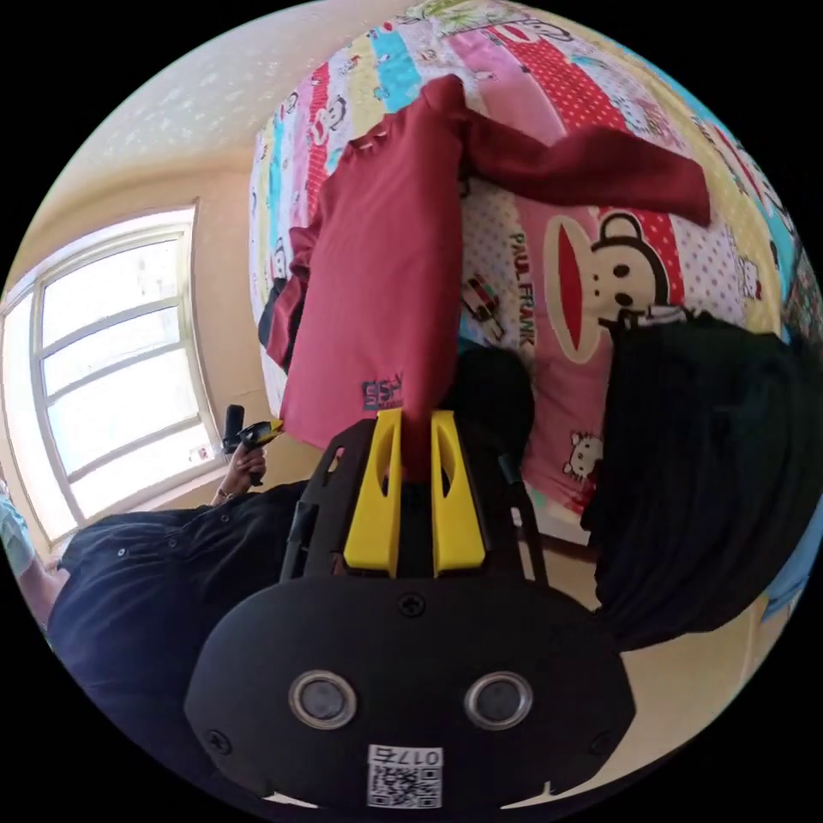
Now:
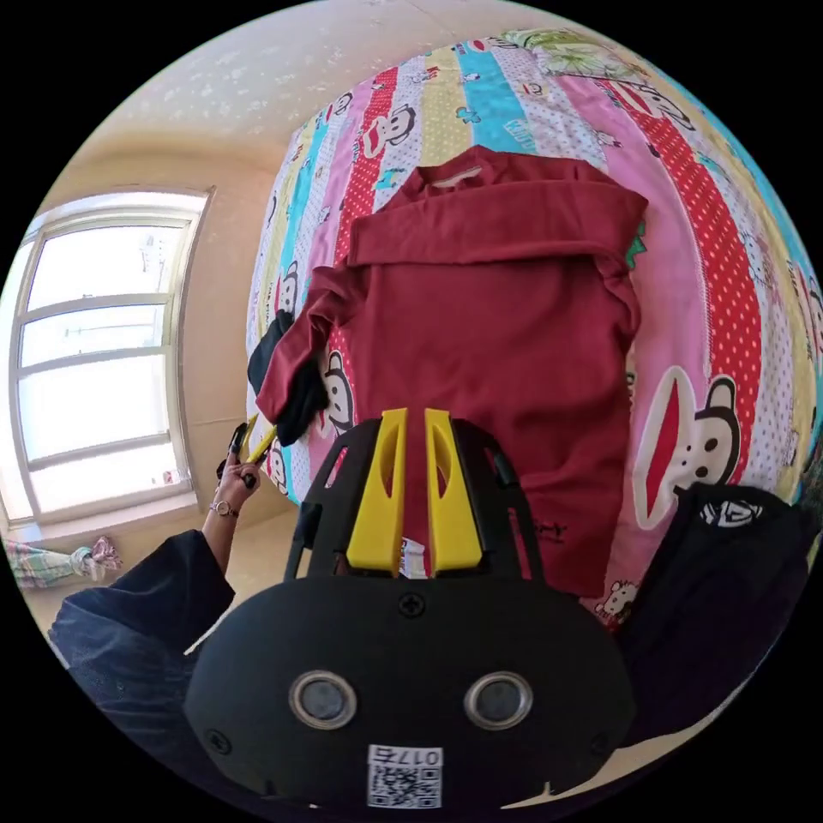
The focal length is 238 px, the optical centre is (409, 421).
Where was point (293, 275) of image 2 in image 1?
[281, 248]
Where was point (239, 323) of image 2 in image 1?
[245, 303]
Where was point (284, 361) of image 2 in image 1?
[282, 312]
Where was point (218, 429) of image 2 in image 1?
[243, 402]
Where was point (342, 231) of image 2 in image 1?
[310, 205]
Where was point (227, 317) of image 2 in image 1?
[234, 303]
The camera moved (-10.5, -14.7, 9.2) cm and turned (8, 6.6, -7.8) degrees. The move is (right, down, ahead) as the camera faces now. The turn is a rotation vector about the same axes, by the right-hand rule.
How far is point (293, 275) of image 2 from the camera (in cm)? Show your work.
Same point in image 1: (281, 248)
Lens distortion: too large to triangulate
Depth by eye ≈ 55.6 cm
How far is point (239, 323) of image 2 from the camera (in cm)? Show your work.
Same point in image 1: (245, 303)
Lens distortion: too large to triangulate
Depth by eye ≈ 103.9 cm
